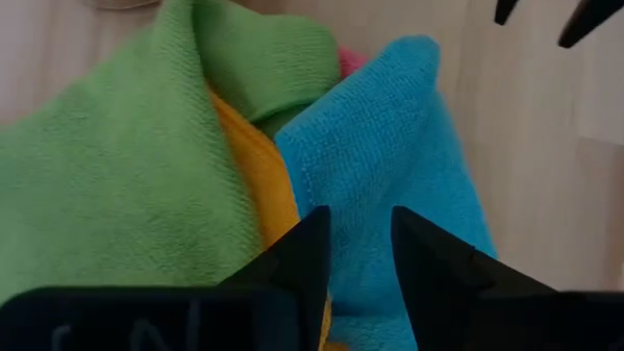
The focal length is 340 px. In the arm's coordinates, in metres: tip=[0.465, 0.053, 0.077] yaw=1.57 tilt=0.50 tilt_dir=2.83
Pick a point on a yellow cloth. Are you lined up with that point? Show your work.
Yellow cloth: pixel (255, 153)
Where the gripper would land: (358, 223)
Offset right in the image ≈ -0.037 m
Offset up in the image ≈ 0.026 m
Image right, in the arm's axes = (cos(yaw), sin(yaw)) = (cos(1.57), sin(1.57)) = (0.001, 1.000)
Image up, in the arm's axes = (-sin(yaw), cos(yaw)) = (-1.000, 0.001)
Move = offset right × image right + offset up × image up = -0.037 × (0.001, 1.000) + 0.026 × (-1.000, 0.001) = (-0.026, -0.037) m
New position = tip + move = (0.465, 0.053) + (-0.026, -0.037) = (0.439, 0.016) m
Distance to move = √((-0.026)² + (-0.037)²) = 0.045 m
Lined up (within 0.02 m)? 0.045 ≥ 0.02, so no
